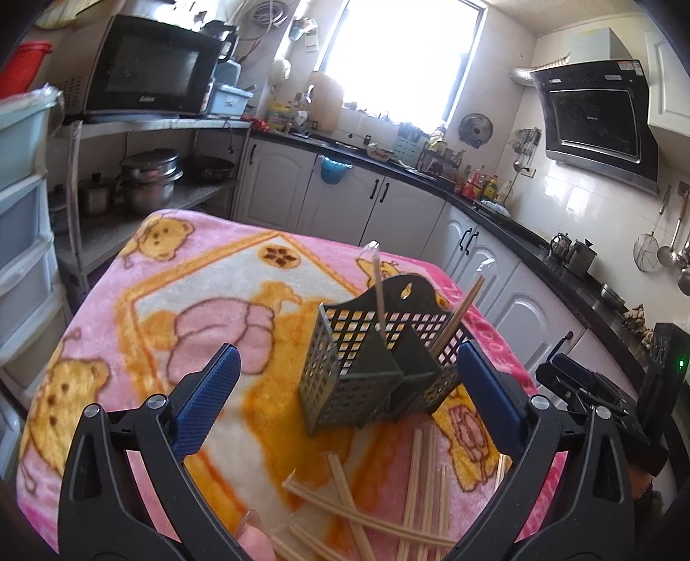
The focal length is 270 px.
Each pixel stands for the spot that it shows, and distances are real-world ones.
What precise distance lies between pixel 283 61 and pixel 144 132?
109.6cm

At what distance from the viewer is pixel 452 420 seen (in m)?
0.30

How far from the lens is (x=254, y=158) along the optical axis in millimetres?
1417

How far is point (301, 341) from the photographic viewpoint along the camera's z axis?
357 millimetres

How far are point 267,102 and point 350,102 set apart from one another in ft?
2.08

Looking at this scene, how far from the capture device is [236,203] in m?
1.53

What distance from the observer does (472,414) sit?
32.0 centimetres

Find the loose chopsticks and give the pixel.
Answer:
[375, 522]

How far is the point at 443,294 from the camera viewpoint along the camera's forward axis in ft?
2.11

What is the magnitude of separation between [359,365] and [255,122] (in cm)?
149.3

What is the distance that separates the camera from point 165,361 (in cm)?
24.5

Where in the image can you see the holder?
(380,367)

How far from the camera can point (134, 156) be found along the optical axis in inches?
27.28

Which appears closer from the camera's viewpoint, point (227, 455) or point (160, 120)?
point (227, 455)

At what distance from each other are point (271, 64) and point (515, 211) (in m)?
1.98

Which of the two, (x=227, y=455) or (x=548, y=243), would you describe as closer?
(x=227, y=455)

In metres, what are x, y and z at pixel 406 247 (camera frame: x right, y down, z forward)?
(0.403, -0.176, 1.685)

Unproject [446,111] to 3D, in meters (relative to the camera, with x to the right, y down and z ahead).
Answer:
(0.852, -1.358, 1.790)

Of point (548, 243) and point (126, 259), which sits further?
point (548, 243)
